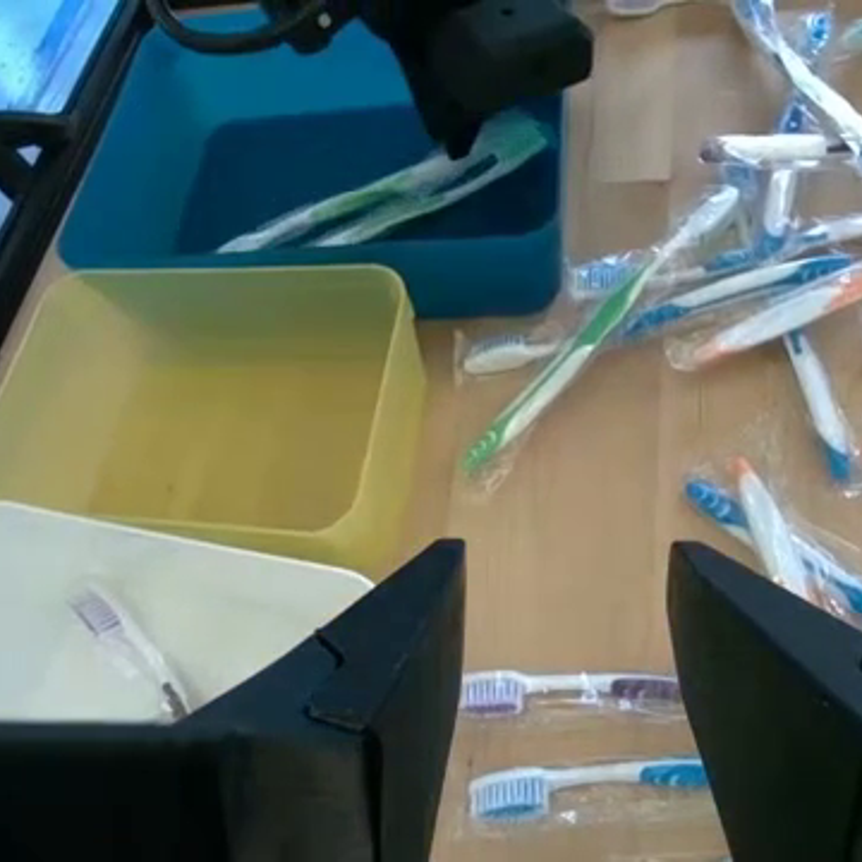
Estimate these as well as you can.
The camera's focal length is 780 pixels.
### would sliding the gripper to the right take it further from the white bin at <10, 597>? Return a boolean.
True

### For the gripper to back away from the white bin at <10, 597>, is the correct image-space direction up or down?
Up.

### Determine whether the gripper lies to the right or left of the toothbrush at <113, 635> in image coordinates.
Right.

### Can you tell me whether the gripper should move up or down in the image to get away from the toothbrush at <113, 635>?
Up.

